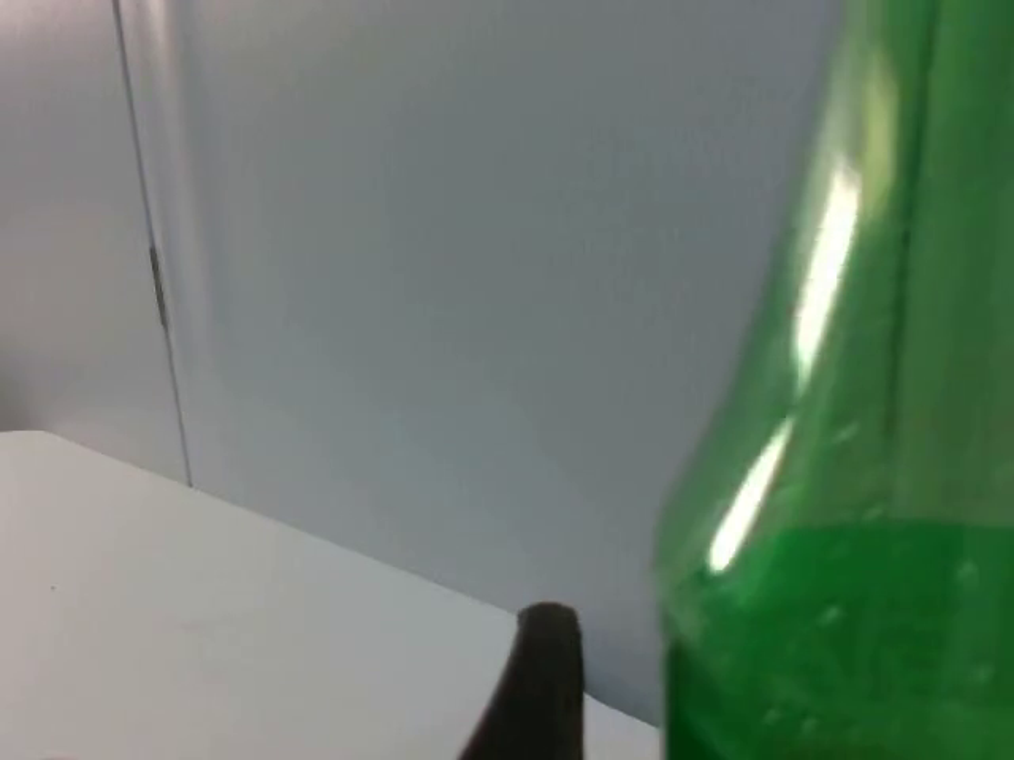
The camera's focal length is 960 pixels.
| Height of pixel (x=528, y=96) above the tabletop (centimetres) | 21 |
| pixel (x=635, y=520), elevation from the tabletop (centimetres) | 6 |
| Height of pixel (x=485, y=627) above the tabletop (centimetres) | 0 |
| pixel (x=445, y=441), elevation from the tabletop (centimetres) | 8 |
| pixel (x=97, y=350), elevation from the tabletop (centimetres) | 8 |
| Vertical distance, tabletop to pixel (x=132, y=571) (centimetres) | 0 |
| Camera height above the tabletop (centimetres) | 21 |
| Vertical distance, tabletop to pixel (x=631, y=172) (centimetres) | 19 |
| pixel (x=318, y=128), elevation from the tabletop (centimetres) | 21 |
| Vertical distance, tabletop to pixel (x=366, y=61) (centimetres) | 23 |
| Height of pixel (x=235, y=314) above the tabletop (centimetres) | 12 |
